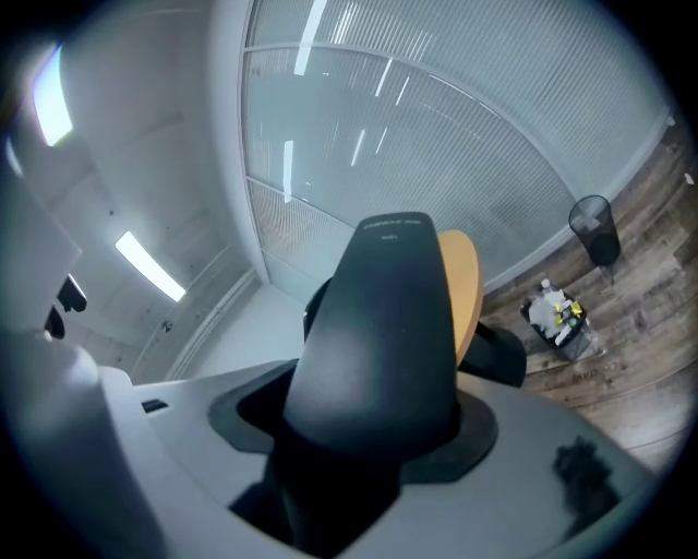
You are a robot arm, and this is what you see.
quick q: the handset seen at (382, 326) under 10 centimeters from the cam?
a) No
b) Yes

b

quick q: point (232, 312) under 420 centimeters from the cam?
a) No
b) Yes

b

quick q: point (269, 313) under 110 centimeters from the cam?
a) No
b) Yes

a

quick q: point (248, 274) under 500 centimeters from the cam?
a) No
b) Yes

b

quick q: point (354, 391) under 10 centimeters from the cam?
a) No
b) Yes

b

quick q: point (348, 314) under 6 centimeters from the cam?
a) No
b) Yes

a

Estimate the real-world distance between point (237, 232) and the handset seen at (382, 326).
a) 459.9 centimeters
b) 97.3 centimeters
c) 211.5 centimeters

c

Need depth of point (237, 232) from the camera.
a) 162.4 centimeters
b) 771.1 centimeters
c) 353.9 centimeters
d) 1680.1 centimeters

a

